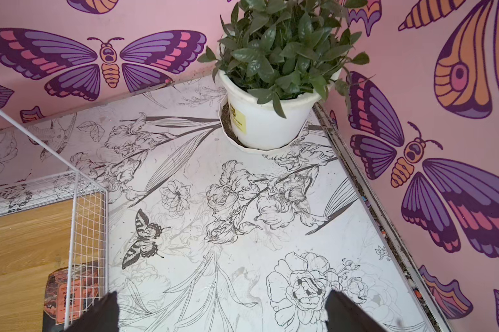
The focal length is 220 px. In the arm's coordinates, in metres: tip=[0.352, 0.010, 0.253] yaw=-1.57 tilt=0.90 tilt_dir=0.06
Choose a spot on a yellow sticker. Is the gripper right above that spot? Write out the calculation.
Yellow sticker: pixel (237, 118)
Going straight down, the gripper lands at: (236, 296)
Error right in the image ≈ 0.009 m
Error up in the image ≈ 0.238 m
Image right, in the arm's axes = (cos(yaw), sin(yaw)) = (cos(-1.57), sin(-1.57)) = (0.001, -1.000)
Image up, in the arm's axes = (-sin(yaw), cos(yaw)) = (1.000, 0.001)
Move = error right × image right + error up × image up = 0.009 × (0.001, -1.000) + 0.238 × (1.000, 0.001) = (0.238, -0.009) m
Goal = tip + move = (0.352, 0.010) + (0.238, -0.009) = (0.590, 0.001) m
Length of the move = √(0.238² + (-0.009)²) = 0.238 m
Lined up (within 0.02 m)? 0.238 ≥ 0.02, so no
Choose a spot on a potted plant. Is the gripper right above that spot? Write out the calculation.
Potted plant: pixel (284, 50)
Going straight down, the gripper lands at: (236, 296)
Error right in the image ≈ 0.057 m
Error up in the image ≈ 0.212 m
Image right, in the arm's axes = (cos(yaw), sin(yaw)) = (cos(-1.57), sin(-1.57)) = (0.001, -1.000)
Image up, in the arm's axes = (-sin(yaw), cos(yaw)) = (1.000, 0.001)
Move = error right × image right + error up × image up = 0.057 × (0.001, -1.000) + 0.212 × (1.000, 0.001) = (0.212, -0.057) m
Goal = tip + move = (0.352, 0.010) + (0.212, -0.057) = (0.564, -0.047) m
Length of the move = √(0.212² + (-0.057)²) = 0.220 m
Lined up (within 0.02 m)? 0.220 ≥ 0.02, so no
